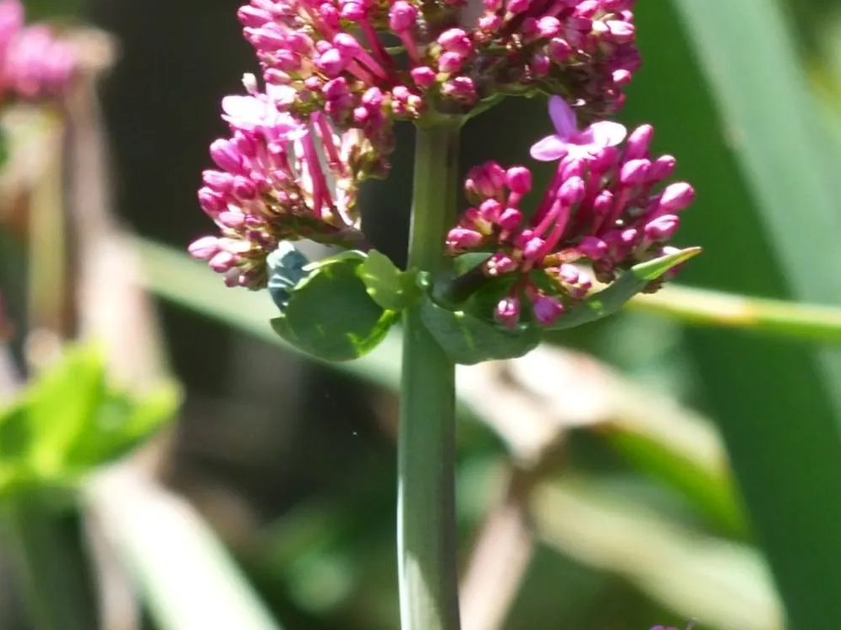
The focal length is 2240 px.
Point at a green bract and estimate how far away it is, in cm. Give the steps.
Pixel: (334, 311)
Endpoints: (286, 341), (398, 270)
Span in pixels = √((398 - 286)² + (341 - 270)²) = 133 px
Actual span ≈ 1.3 cm
Distance = focal length × actual span / span in pixels = 2240 × 1.3 / 133 = 21.9 cm
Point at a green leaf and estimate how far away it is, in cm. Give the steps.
Pixel: (621, 290)
Endpoints: (548, 330), (699, 248)
Span in pixels = √((699 - 548)² + (330 - 248)²) = 172 px
Actual span ≈ 1.7 cm
Distance = focal length × actual span / span in pixels = 2240 × 1.7 / 172 = 22.1 cm
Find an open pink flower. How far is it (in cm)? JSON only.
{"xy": [574, 135], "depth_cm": 22.3}
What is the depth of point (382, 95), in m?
0.220
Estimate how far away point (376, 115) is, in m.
0.220
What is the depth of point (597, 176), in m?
0.226
